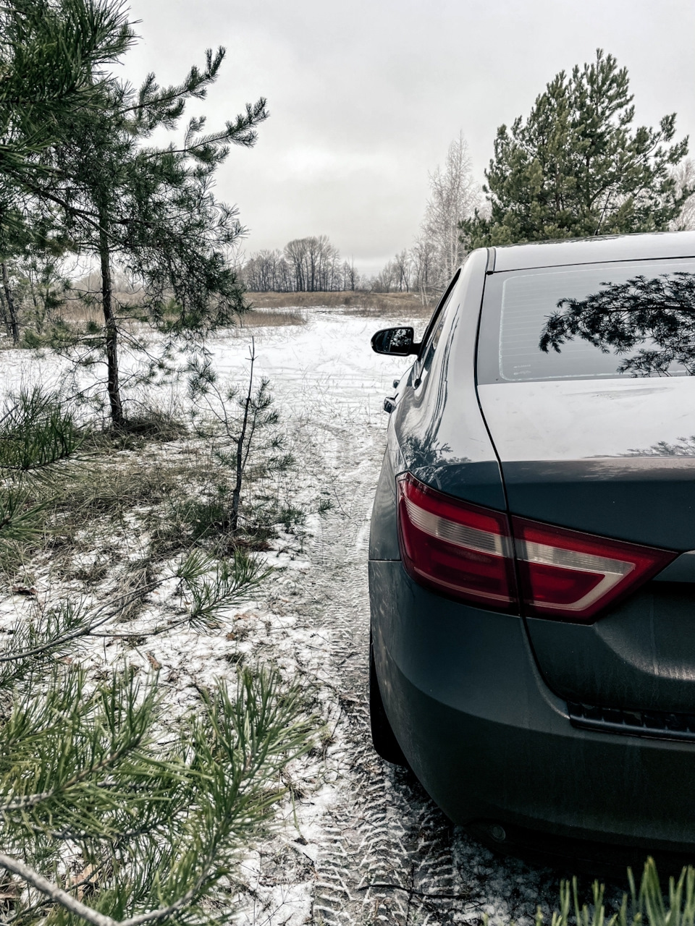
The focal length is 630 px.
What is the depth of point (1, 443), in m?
1.988
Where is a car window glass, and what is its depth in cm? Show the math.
Position in the image: (436, 326)
Endpoints: (422, 367), (457, 270)
Span in pixels = sqrt((457 - 422)**2 + (367 - 270)**2) = 103 px
Physical span ~ 42.0 cm
Depth = focal length * physical span / span in pixels = 630 * 42.0 / 103 = 256.9 cm
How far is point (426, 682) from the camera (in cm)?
202.6
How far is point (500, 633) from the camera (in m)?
1.995
